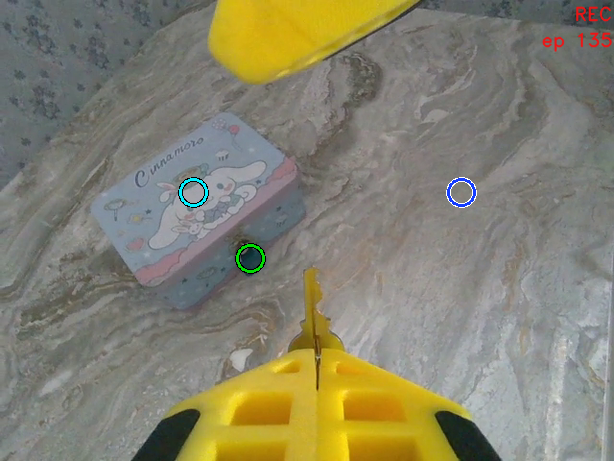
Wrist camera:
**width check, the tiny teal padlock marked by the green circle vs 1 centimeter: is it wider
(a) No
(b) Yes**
(b)

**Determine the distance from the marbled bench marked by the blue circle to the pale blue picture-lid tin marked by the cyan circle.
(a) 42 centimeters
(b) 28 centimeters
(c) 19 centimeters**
(b)

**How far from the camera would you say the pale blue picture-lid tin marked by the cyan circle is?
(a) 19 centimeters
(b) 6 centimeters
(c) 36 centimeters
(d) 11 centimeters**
(c)

